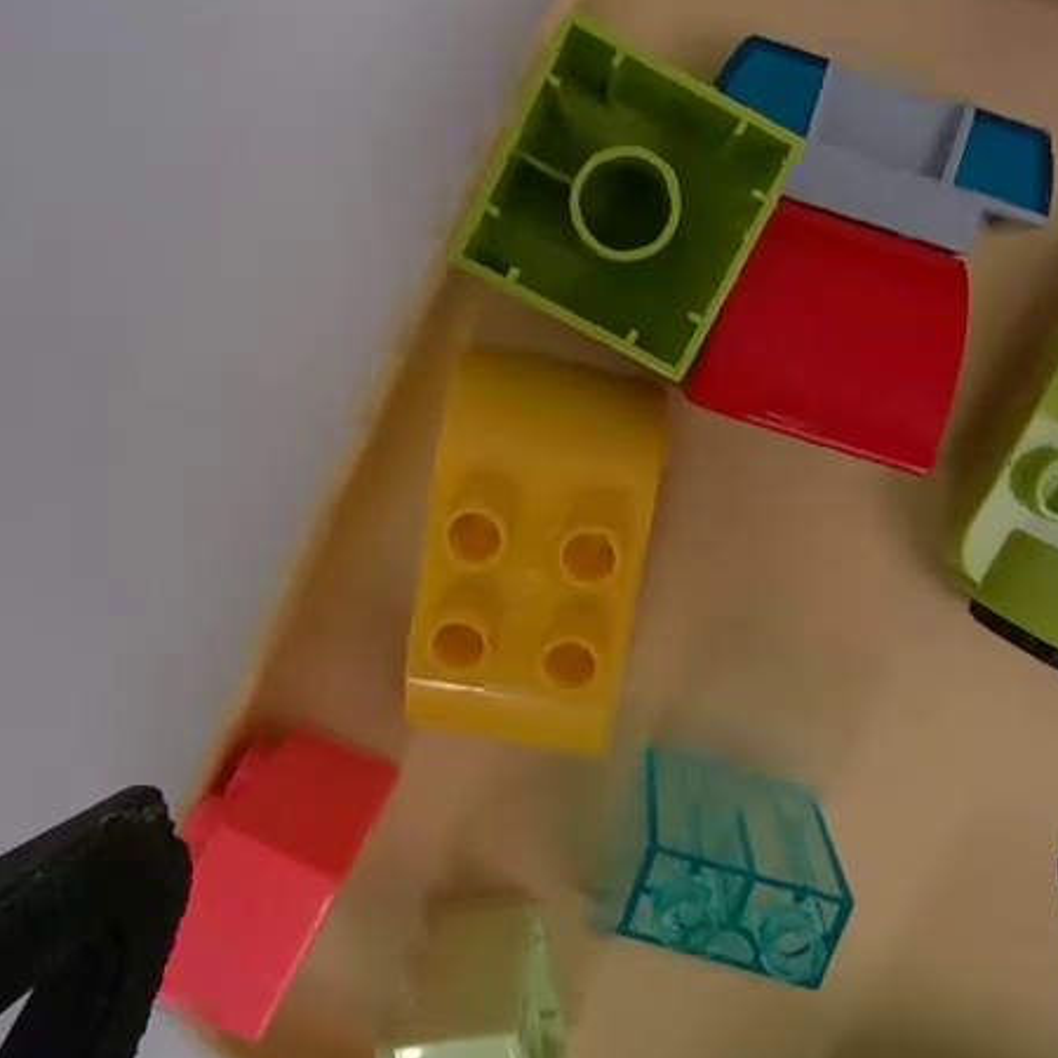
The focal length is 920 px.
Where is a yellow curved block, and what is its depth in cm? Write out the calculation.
Pixel: (525, 525)
Edge pixels: (497, 737), (568, 363)
Size in pixels = sqrt((568 - 497)**2 + (737 - 363)**2) = 381 px
Real size ~ 5.9 cm
Depth = focal length * real size / size in pixels = 920 * 5.9 / 381 = 14.2 cm
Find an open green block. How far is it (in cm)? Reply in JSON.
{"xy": [628, 198], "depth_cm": 11.7}
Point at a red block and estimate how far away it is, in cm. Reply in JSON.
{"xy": [283, 882], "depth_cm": 13.4}
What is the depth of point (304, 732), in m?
0.159
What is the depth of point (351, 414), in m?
0.151
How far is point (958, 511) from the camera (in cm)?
14.3
